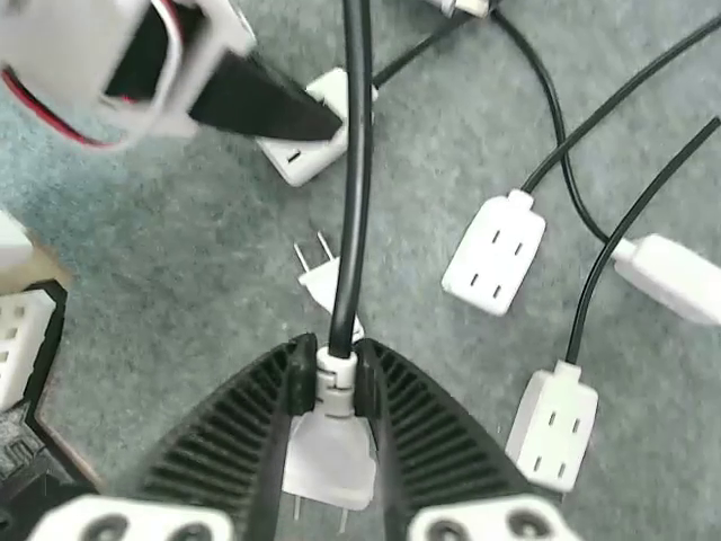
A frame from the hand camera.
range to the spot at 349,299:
4.9 in
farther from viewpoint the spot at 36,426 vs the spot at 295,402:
the spot at 36,426
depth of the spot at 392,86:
9.8 in
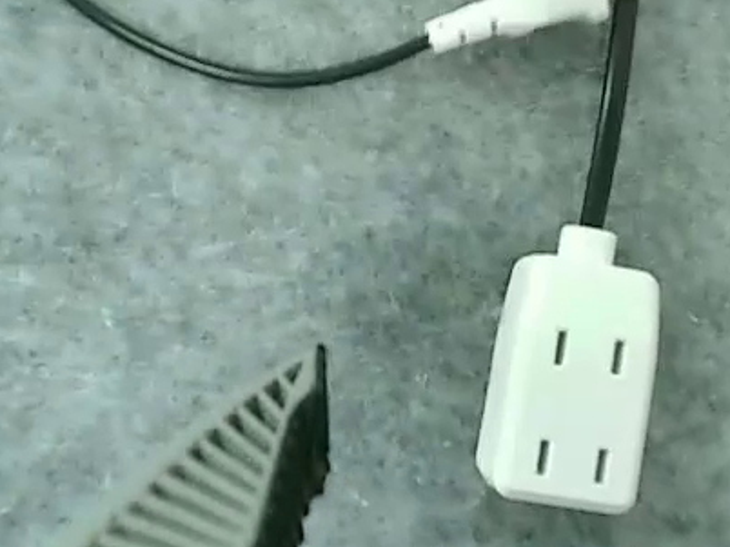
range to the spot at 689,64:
7.4 in
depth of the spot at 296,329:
7.6 in
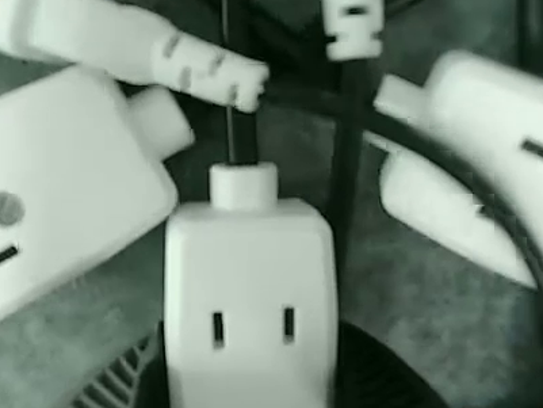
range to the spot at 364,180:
5.1 in
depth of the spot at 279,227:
4.1 in
